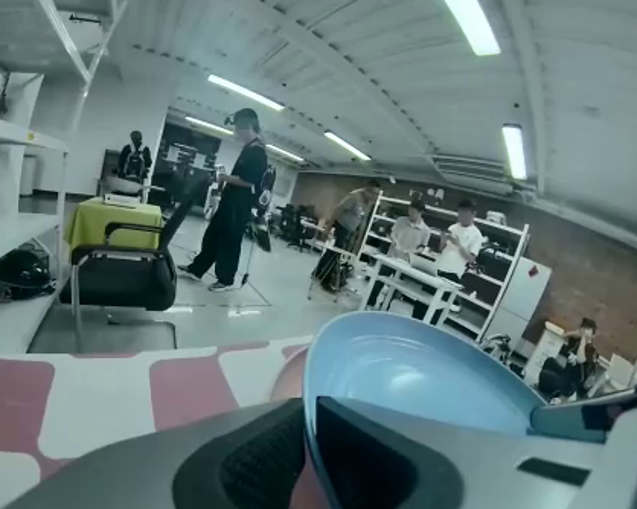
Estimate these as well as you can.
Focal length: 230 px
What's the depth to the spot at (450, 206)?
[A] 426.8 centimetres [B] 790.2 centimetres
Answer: [A] 426.8 centimetres
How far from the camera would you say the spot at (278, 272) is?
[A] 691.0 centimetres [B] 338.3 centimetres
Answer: [B] 338.3 centimetres
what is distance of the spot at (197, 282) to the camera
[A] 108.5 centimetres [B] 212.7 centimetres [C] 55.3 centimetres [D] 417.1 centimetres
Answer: [B] 212.7 centimetres
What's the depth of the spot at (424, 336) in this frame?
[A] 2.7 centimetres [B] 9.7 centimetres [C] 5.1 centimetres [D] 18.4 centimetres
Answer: [D] 18.4 centimetres
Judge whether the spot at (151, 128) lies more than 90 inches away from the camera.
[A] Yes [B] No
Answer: [A] Yes
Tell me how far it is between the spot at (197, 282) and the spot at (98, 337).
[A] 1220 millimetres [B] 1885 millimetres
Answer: [A] 1220 millimetres
